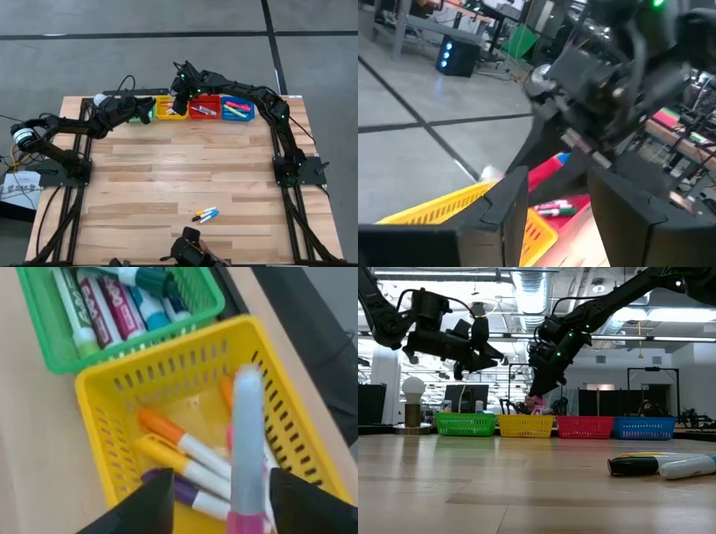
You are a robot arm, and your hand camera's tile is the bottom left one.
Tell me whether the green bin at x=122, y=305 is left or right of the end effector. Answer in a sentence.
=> To reach the green bin at x=122, y=305, the hand has to go left.
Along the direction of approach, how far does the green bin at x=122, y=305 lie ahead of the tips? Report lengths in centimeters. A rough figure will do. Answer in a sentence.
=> The approach depth from the fingertips to the green bin at x=122, y=305 is about 16 centimeters.
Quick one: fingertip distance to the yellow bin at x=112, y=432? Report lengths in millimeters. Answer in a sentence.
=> The yellow bin at x=112, y=432 sits 102 millimeters from the gripper's fingertips.
